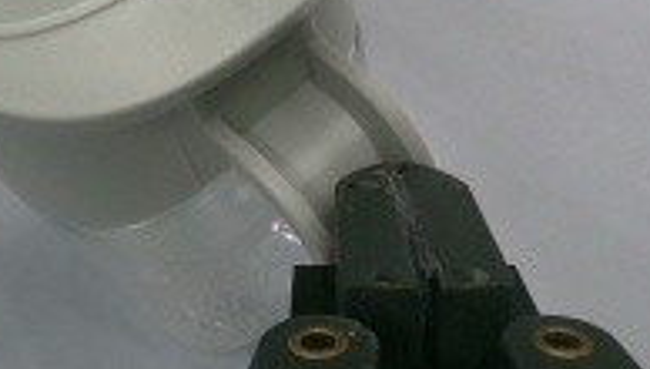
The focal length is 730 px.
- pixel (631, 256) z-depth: 17cm
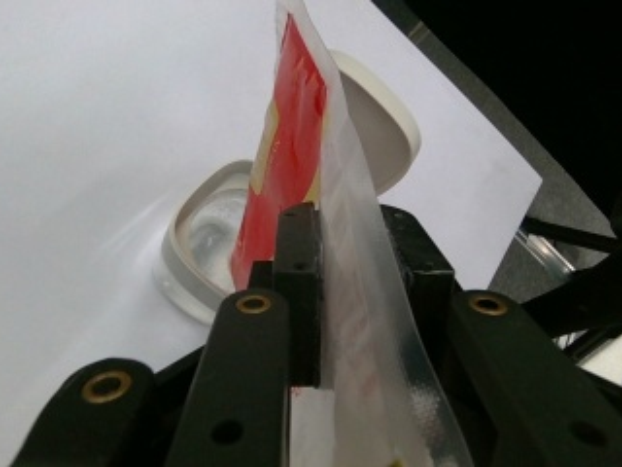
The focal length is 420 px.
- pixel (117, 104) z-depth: 31cm
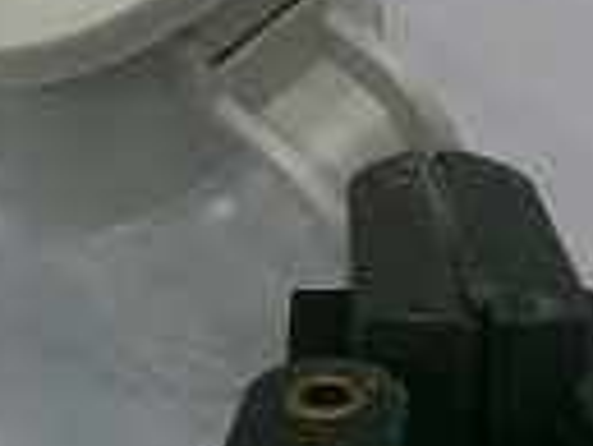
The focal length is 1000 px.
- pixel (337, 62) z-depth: 12cm
